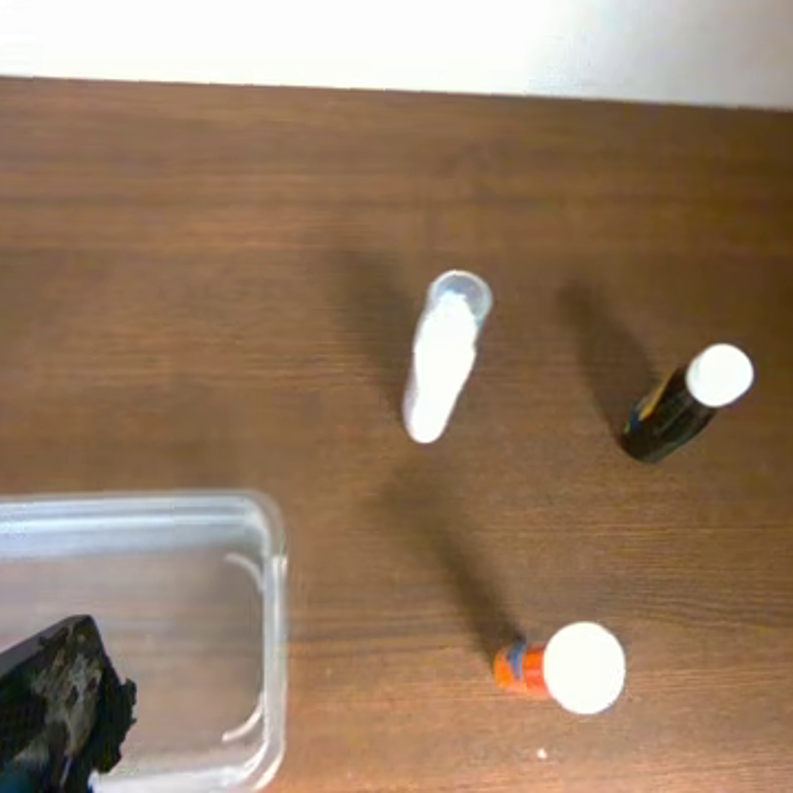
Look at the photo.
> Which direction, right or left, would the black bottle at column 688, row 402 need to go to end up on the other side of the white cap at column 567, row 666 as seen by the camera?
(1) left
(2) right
(1)
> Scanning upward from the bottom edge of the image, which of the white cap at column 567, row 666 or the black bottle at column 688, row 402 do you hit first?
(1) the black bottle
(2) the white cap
(2)
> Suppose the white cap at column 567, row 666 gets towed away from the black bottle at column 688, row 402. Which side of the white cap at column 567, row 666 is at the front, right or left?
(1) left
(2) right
(1)
